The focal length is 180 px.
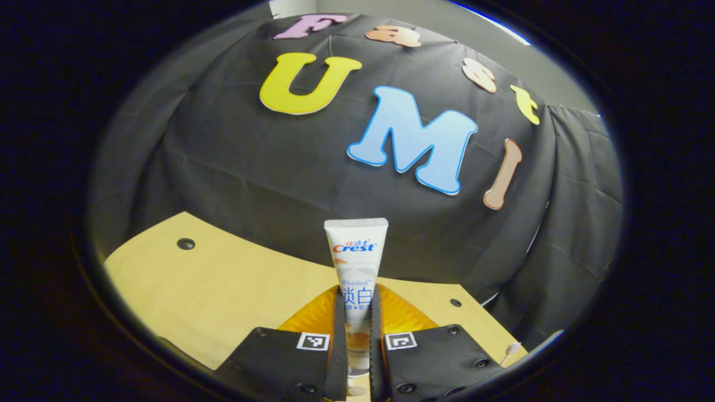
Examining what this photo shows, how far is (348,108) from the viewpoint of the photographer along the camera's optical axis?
18.37 inches

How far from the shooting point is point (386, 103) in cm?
46.4

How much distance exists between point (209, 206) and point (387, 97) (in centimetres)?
74.1

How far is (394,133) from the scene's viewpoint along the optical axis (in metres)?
0.486

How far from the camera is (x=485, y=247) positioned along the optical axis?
1.948 ft

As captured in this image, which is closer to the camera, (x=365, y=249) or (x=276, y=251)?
(x=365, y=249)

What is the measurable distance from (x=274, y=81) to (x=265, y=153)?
29.3 cm

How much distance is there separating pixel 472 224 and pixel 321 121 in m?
0.662

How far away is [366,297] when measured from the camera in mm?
99

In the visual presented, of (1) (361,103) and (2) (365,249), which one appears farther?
(1) (361,103)

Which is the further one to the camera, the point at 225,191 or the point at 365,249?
the point at 225,191

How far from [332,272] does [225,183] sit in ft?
1.592

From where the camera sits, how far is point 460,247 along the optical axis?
0.588 metres

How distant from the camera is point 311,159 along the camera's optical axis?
1.629 feet

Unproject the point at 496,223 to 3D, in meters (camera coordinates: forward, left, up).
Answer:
(0.572, -0.579, -0.091)

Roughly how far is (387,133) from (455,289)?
0.775 m

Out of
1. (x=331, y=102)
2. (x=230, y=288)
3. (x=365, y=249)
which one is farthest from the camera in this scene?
(x=331, y=102)

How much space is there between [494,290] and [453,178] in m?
0.784

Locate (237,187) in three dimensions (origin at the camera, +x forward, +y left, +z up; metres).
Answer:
(0.490, 0.391, 0.061)

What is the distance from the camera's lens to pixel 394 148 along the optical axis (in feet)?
1.624

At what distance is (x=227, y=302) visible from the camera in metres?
0.223

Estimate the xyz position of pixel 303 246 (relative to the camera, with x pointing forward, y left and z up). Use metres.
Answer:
(0.544, 0.171, -0.154)

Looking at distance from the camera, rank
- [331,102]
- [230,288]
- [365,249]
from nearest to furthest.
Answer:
[365,249]
[230,288]
[331,102]
